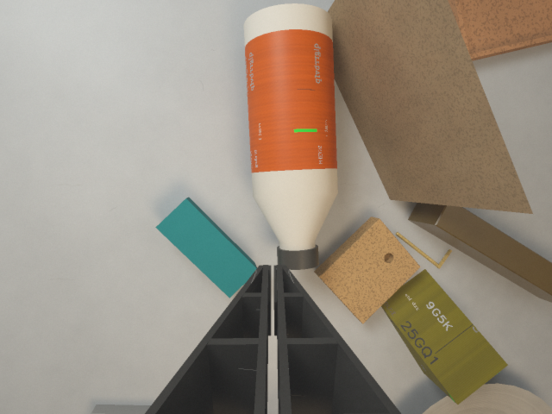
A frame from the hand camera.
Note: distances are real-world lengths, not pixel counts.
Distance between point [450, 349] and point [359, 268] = 0.099 m
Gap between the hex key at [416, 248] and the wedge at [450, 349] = 0.007 m
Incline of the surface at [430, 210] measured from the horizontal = 90°
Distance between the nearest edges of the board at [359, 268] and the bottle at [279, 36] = 0.017 m
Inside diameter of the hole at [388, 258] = 0.008 m
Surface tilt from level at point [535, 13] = 0°
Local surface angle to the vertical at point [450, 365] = 60°
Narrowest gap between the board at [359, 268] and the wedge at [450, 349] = 0.006 m
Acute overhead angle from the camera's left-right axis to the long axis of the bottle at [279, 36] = 87°
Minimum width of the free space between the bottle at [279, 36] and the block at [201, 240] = 0.014 m
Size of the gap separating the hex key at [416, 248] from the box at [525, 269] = 0.004 m
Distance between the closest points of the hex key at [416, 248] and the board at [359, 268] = 0.006 m
